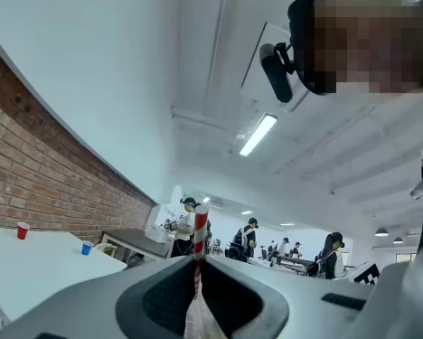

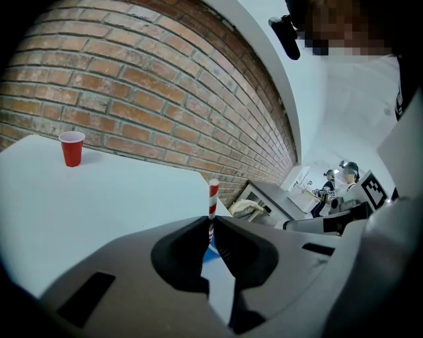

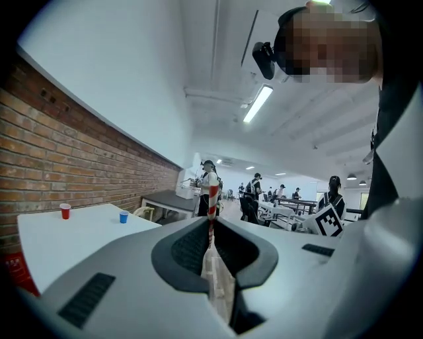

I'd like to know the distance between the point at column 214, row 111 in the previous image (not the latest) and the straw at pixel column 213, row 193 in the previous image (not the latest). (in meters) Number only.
0.44

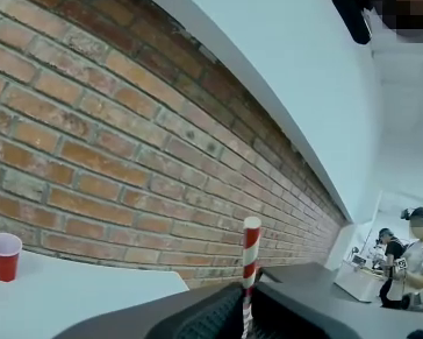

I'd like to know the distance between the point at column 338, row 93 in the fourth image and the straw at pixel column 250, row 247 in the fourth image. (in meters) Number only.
1.13

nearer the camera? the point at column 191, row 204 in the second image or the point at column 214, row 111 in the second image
point at column 191, row 204 in the second image

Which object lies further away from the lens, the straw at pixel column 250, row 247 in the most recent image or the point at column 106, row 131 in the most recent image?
point at column 106, row 131 in the most recent image

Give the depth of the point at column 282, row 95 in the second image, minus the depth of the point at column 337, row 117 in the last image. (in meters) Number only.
-0.35

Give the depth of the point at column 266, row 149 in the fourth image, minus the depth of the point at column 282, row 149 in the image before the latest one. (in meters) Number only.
-2.79

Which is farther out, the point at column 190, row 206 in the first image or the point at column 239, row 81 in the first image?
point at column 190, row 206 in the first image

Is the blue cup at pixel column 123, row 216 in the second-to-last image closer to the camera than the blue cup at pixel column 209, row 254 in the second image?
No.

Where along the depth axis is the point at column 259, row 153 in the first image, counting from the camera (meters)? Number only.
3.63

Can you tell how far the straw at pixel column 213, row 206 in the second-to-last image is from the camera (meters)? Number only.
0.10

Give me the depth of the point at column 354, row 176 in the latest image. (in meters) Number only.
1.38

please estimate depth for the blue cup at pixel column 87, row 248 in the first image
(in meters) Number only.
0.57

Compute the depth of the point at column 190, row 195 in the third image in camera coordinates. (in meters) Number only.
2.05

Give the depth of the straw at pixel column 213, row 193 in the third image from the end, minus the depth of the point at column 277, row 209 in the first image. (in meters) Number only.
-3.78

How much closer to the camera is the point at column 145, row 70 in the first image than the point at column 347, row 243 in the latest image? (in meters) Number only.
0.81

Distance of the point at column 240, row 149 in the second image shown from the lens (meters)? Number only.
0.66

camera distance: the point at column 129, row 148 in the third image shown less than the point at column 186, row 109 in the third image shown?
Yes.

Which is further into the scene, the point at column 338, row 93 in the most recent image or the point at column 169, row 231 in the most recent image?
point at column 338, row 93 in the most recent image

